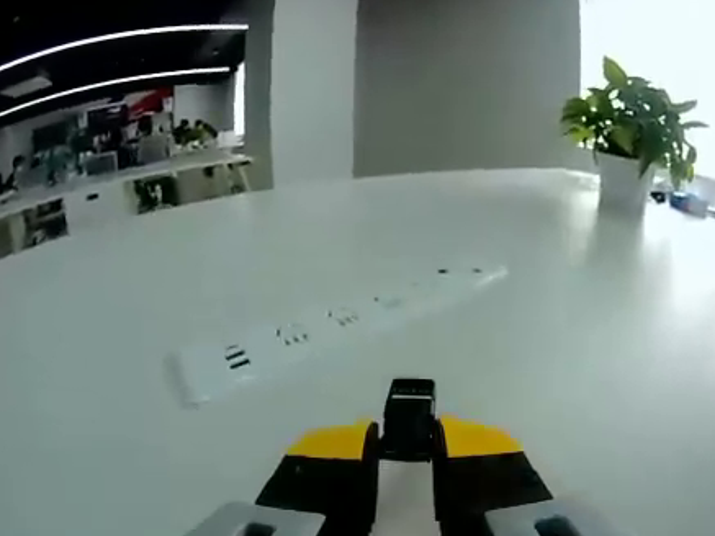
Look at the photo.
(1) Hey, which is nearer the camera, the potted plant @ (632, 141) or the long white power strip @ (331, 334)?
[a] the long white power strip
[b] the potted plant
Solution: a
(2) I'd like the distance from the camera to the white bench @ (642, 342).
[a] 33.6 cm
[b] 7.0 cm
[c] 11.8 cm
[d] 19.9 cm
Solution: d
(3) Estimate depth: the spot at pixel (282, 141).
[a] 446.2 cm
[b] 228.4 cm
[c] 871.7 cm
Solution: b
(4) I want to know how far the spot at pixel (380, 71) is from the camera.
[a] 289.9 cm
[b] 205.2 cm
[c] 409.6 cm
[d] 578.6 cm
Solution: a
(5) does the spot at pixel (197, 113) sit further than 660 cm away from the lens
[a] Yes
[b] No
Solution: b
